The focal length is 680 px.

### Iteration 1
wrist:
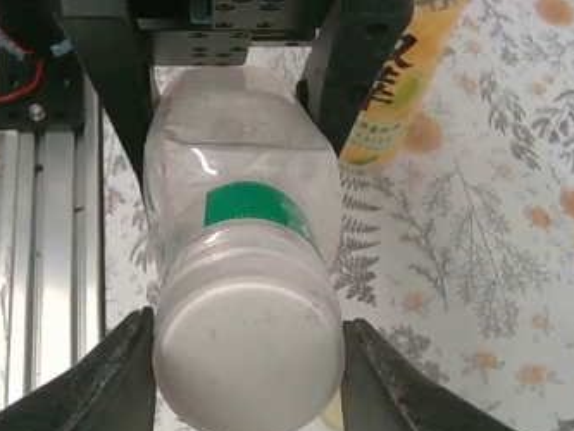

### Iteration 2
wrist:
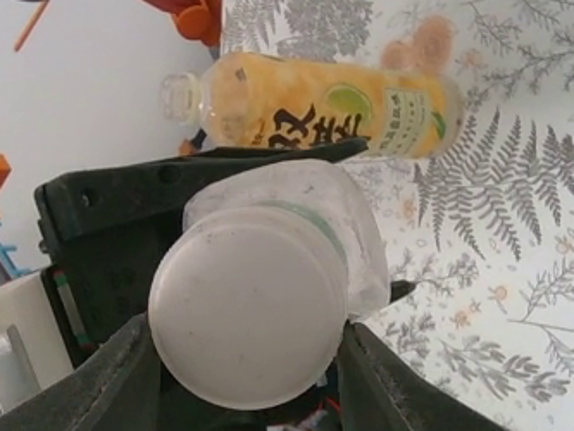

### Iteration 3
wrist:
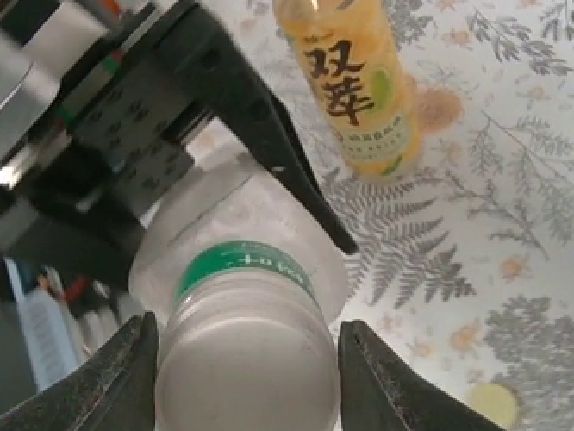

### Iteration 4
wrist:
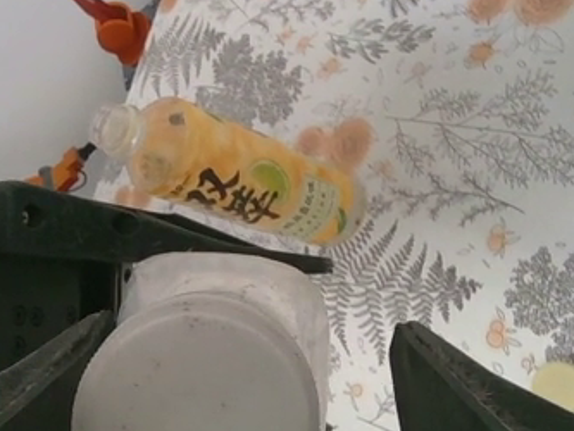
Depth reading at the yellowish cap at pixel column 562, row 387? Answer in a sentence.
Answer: In this image, the depth of the yellowish cap at pixel column 562, row 387 is roughly 37.2 centimeters.
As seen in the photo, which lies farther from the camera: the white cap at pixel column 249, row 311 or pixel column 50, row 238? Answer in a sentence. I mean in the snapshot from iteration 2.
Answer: Looking at the white cap at pixel column 249, row 311 and pixel column 50, row 238, the one further back is pixel column 50, row 238.
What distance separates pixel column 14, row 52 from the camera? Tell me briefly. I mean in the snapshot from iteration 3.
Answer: Pixel column 14, row 52 sits 16.6 centimeters from the camera.
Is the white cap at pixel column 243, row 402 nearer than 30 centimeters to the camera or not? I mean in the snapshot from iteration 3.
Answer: yes
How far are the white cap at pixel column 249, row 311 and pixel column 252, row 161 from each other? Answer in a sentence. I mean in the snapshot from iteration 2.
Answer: As the crow flies, the white cap at pixel column 249, row 311 to pixel column 252, row 161 is 13.1 centimeters.
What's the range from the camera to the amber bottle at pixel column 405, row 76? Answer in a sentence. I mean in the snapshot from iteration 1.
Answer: The scene depth at the amber bottle at pixel column 405, row 76 is 44.1 centimeters.
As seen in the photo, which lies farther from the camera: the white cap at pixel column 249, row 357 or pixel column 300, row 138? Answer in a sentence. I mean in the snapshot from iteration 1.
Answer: In terms of distance to the camera, between the white cap at pixel column 249, row 357 and pixel column 300, row 138 the larger belongs to pixel column 300, row 138.
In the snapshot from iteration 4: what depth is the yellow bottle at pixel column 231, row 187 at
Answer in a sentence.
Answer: Along the camera's viewing axis, the yellow bottle at pixel column 231, row 187 is 42.0 centimeters out.
